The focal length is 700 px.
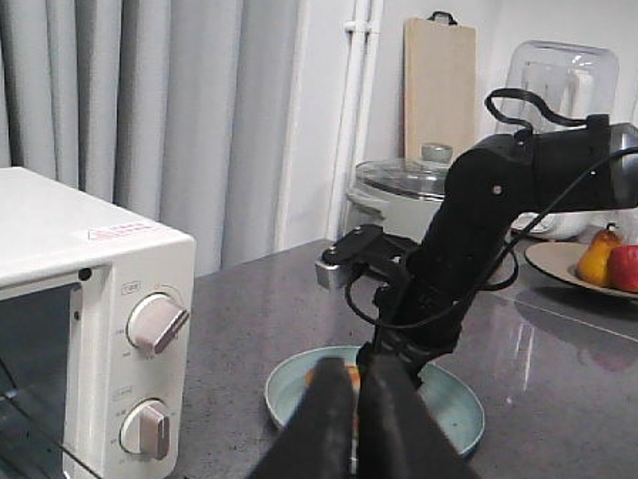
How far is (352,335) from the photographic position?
31.00 inches

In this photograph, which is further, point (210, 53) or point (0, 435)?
point (210, 53)

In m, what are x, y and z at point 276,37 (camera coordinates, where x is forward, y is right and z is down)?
(0.940, -0.056, -0.271)

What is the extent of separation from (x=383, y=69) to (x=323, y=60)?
14.7 cm

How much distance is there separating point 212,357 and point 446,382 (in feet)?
0.765

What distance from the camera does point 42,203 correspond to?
48.3cm

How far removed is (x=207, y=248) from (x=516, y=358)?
41.6 cm

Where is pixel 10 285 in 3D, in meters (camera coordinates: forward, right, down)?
(0.375, -0.158, 0.023)

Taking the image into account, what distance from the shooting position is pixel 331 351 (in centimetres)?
70.9

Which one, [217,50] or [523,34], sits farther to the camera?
[523,34]

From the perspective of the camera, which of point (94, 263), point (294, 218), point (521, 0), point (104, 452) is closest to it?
point (94, 263)

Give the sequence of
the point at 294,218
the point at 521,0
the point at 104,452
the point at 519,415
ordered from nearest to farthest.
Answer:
the point at 104,452 < the point at 519,415 < the point at 294,218 < the point at 521,0

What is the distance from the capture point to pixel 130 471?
46.6 cm

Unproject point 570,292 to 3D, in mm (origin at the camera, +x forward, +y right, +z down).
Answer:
(995, 360, 77)

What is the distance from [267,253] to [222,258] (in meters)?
0.080

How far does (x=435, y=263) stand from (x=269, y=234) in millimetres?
551

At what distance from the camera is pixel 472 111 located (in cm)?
135.5

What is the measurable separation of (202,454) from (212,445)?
13 mm

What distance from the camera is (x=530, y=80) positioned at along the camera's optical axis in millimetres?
1346

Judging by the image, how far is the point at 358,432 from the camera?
9.7 cm

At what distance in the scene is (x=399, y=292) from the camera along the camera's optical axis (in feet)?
1.776

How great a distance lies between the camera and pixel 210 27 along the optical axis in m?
0.841
